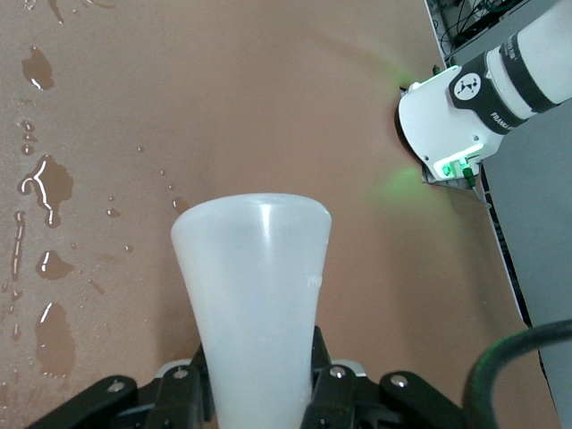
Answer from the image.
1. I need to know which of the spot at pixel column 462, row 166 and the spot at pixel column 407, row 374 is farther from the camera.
spot at pixel column 462, row 166
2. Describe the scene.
A translucent white cup sits between the black fingers of a gripper, above a brown tabletop dotted with puddles and drops of clear-looking liquid. At the upper right is the white base of a robot arm with a glowing green light, and a dark cable curves in at the lower right. Grey floor shows beyond the table's edge.
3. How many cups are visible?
One.
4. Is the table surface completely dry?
No, it has wet spots.
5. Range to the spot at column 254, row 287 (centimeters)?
12.1
